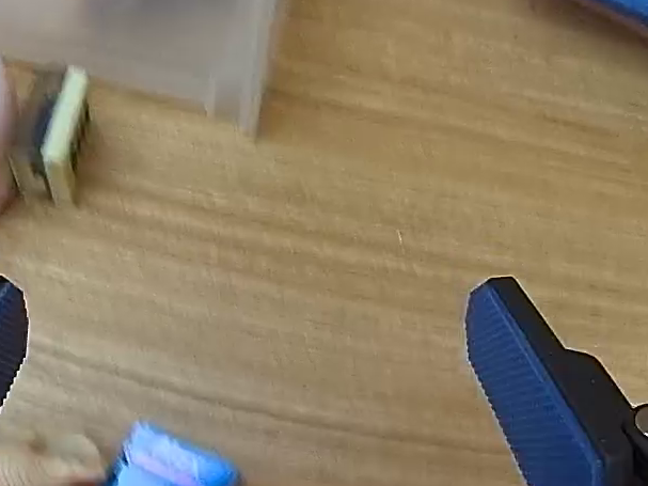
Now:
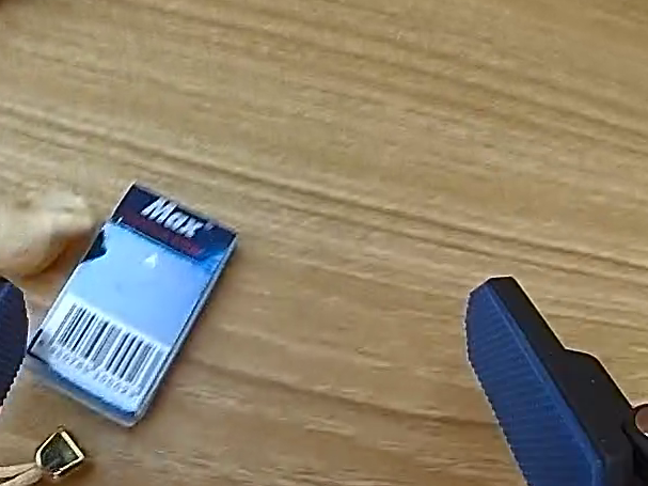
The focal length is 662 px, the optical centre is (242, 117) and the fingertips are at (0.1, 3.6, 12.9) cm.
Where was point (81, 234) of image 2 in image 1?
[94, 478]
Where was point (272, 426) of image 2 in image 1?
out of view
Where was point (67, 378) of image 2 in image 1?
out of view
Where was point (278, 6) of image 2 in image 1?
[276, 216]
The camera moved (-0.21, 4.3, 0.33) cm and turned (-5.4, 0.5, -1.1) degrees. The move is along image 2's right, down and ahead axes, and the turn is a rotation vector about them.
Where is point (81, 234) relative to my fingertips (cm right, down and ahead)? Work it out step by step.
In image 1: (94, 478)
Lens distortion: too large to triangulate
Estimated depth ≈ 13.2 cm
Right of the camera = (x - centre x) * depth / focal length = (81 - 242) * 13.2 / 662 = -3.2 cm
Down from the camera = (y - centre y) * depth / focal length = (234 - 117) * 13.2 / 662 = 2.3 cm
Offset = (right, down, depth) - fingertips = (-3.2, 2.3, 13.2) - (0.1, 3.6, 12.9) = (-3.3, -1.3, 0.3) cm
Would the fingertips close on that exact spot? maybe
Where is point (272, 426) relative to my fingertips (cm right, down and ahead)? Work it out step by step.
In image 1: out of view, so can't triangulate
Estimated depth ≈ 12.5 cm
Right of the camera ≈ 0.6 cm
Down from the camera ≈ 6.3 cm
Offset = (right, down, depth) - fingertips = (0.6, 6.3, 12.5) - (0.1, 3.6, 12.9) = (0.5, 2.7, -0.4) cm
Would the fingertips close on that exact spot? no
